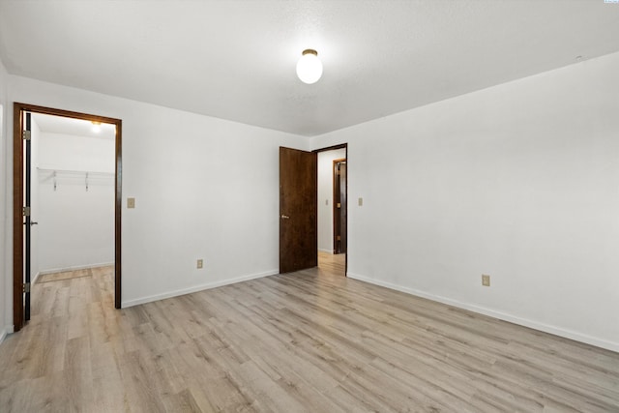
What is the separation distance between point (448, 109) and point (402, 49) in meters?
1.36

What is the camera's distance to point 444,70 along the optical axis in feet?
8.04

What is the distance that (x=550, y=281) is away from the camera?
245 centimetres

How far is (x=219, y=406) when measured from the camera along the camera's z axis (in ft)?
5.14

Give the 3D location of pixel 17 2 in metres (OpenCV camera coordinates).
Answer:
(-1.78, -1.24, 1.60)

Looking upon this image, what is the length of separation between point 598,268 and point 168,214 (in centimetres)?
446

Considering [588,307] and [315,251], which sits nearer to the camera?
[588,307]

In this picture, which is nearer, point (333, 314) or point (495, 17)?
point (495, 17)

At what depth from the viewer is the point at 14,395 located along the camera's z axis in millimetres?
1649

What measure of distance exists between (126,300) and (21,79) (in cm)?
247

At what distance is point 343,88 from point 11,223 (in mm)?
3537

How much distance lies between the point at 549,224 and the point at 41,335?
189 inches

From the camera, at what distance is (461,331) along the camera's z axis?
2.46 metres

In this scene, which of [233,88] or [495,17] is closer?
[495,17]

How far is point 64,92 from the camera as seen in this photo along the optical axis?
2.75 m

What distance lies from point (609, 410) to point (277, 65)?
10.8 ft

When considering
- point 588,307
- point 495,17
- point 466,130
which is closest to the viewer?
point 495,17

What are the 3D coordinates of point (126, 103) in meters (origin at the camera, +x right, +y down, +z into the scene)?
(-2.16, -1.22, 3.11)

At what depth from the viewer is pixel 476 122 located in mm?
2910

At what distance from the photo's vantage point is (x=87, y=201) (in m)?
4.86

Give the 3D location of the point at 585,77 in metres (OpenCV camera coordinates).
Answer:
(2.40, -1.12, 2.29)

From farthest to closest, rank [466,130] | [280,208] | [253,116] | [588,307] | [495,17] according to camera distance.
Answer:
1. [280,208]
2. [253,116]
3. [466,130]
4. [588,307]
5. [495,17]

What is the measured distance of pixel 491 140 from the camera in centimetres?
280
